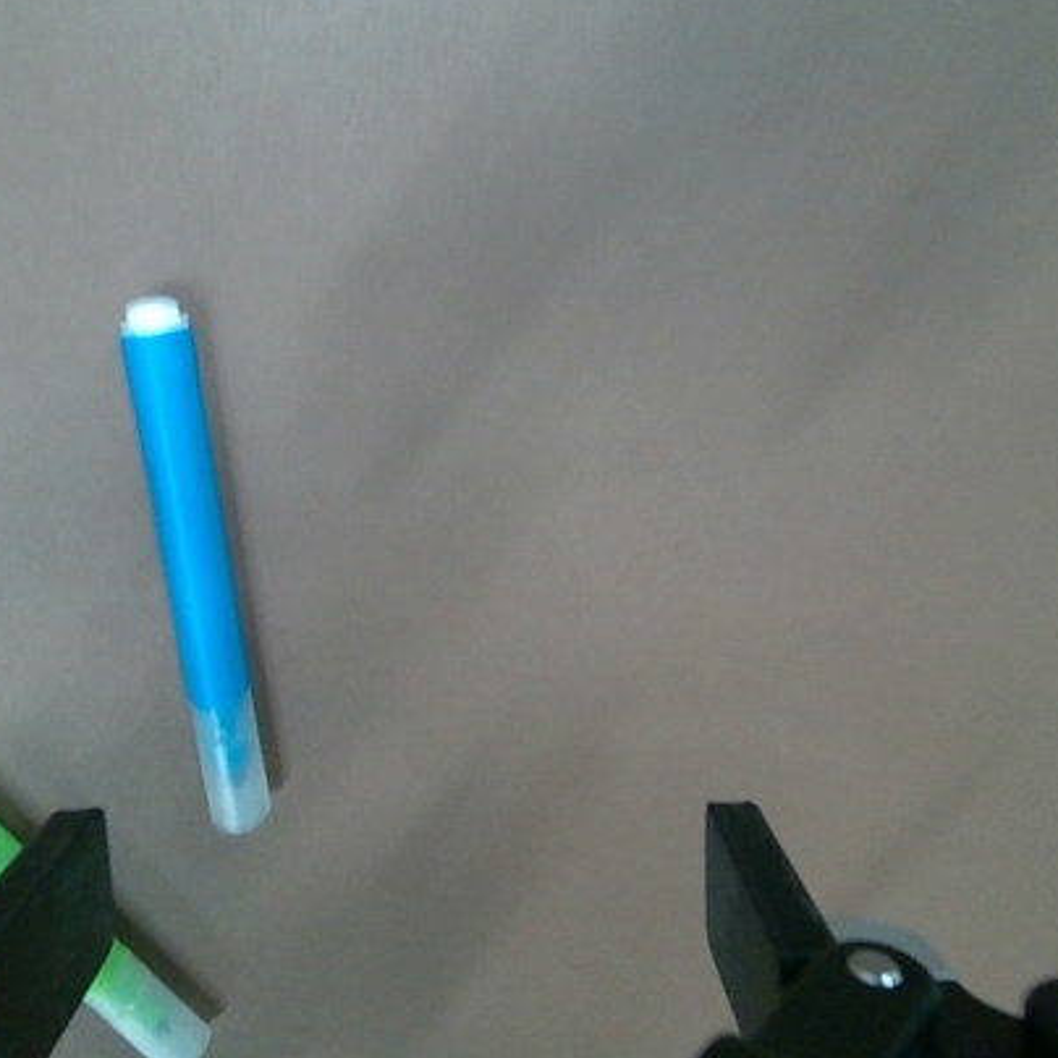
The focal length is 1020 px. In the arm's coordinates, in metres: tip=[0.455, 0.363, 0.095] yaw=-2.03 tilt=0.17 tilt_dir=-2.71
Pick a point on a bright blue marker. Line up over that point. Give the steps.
Bright blue marker: at (195, 556)
Spot straight below the gripper: (376, 605)
Offset right in the picture ≈ -0.041 m
Offset up in the picture ≈ 0.021 m
Picture right, in the arm's axes = (cos(yaw), sin(yaw)) = (cos(-2.03), sin(-2.03)) = (-0.443, -0.896)
Picture up, in the arm's axes = (-sin(yaw), cos(yaw)) = (0.896, -0.443)
Move = offset right × picture right + offset up × picture up = -0.041 × (-0.443, -0.896) + 0.021 × (0.896, -0.443) = (0.037, 0.027) m
New position = tip + move = (0.455, 0.363) + (0.037, 0.027) = (0.492, 0.390) m
Length of the move = √(0.037² + 0.027²) = 0.046 m
Already lined up (within 0.02 m)? 0.046 ≥ 0.02, so no
